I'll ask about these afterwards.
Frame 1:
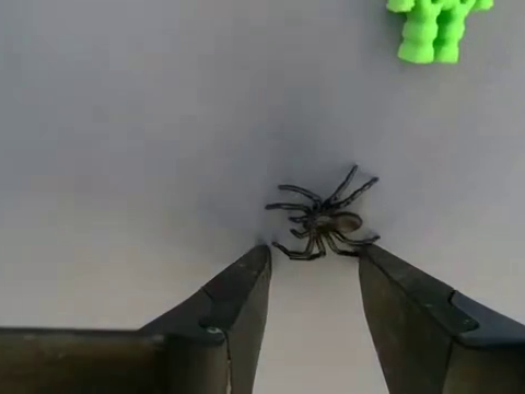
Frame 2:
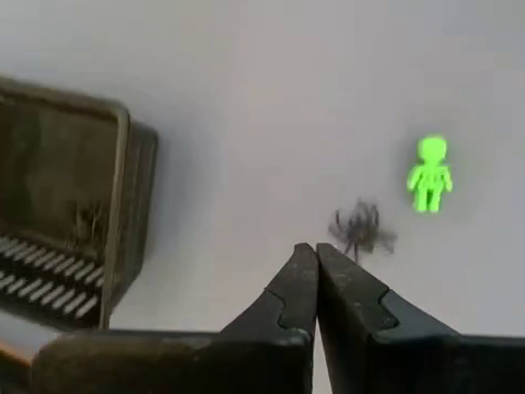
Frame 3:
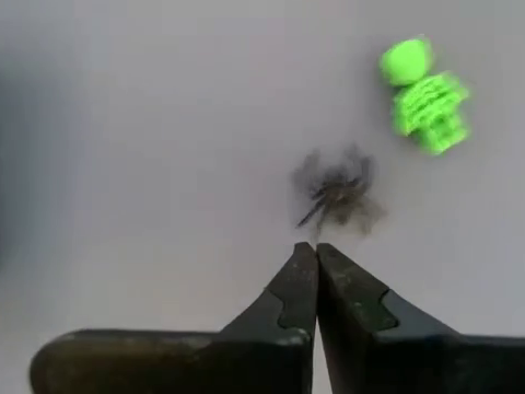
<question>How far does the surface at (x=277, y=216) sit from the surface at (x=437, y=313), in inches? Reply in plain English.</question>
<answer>Straight-line distance, the surface at (x=437, y=313) to the surface at (x=277, y=216): 3 inches.</answer>
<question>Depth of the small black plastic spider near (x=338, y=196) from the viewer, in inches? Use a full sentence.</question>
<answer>The small black plastic spider near (x=338, y=196) appears at a camera distance of 5 inches.</answer>
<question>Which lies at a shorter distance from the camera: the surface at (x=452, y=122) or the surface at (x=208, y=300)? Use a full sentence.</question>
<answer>Of the surface at (x=208, y=300) and the surface at (x=452, y=122), the one nearer the lens is the surface at (x=452, y=122).</answer>
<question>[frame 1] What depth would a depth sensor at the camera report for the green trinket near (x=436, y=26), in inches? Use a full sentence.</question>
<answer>The camera is separated from the green trinket near (x=436, y=26) by 3 inches.</answer>
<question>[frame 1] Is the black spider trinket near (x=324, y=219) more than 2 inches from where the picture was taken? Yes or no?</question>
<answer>yes</answer>
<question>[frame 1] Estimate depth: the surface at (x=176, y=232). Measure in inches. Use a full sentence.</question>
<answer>The z-distance from the camera to the surface at (x=176, y=232) is 4 inches.</answer>
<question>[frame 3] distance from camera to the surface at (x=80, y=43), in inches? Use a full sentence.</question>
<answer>Seen from the camera, the surface at (x=80, y=43) lies at a depth of 5 inches.</answer>
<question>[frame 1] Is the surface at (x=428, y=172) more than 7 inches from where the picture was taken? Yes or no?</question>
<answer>no</answer>
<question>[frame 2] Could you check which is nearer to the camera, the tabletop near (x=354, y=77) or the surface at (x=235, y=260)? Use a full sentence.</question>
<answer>Between the tabletop near (x=354, y=77) and the surface at (x=235, y=260), the one that comes first in depth is the tabletop near (x=354, y=77).</answer>
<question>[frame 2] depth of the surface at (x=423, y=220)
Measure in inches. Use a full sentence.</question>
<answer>The range from the camera to the surface at (x=423, y=220) is 7 inches.</answer>
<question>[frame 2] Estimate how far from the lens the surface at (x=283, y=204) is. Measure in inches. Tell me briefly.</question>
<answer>The surface at (x=283, y=204) sits 7 inches from the camera.</answer>
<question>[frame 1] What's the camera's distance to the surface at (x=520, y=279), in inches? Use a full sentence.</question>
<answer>From where the picture was taken, the surface at (x=520, y=279) is about 4 inches away.</answer>
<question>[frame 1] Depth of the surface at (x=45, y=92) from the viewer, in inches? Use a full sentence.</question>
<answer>The camera is separated from the surface at (x=45, y=92) by 3 inches.</answer>
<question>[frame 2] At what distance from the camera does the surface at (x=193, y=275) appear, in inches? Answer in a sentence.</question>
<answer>The distance from the camera to the surface at (x=193, y=275) comes out to 8 inches.</answer>
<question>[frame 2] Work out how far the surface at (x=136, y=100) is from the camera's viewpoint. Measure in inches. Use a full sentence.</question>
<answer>Seen from the camera, the surface at (x=136, y=100) lies at a depth of 8 inches.</answer>
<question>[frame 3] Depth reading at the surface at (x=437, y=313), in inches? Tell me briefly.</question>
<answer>The surface at (x=437, y=313) is at a depth of 5 inches.</answer>
